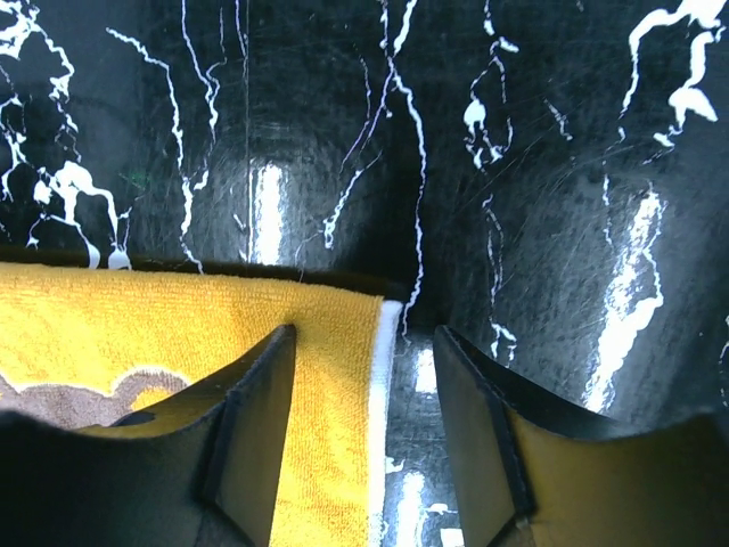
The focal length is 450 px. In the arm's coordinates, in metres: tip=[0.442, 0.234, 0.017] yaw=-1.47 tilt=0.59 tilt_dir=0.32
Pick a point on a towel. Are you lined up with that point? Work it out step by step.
Towel: pixel (99, 344)
Going straight down, the gripper lands at: (363, 336)
Gap right in the image ≈ -0.096 m
Gap up in the image ≈ -0.006 m
Image right, in the arm's axes = (cos(yaw), sin(yaw)) = (cos(-1.47), sin(-1.47)) = (0.101, -0.995)
Image up, in the arm's axes = (-sin(yaw), cos(yaw)) = (0.995, 0.101)
Move = gap right * image right + gap up * image up = -0.096 * (0.101, -0.995) + (-0.006) * (0.995, 0.101) = (-0.016, 0.095) m
Target = tip + move = (0.442, 0.234) + (-0.016, 0.095) = (0.426, 0.329) m
Distance to move = sqrt((-0.016)^2 + 0.095^2) = 0.096 m
Lined up (within 0.02 m)? 0.096 >= 0.02, so no
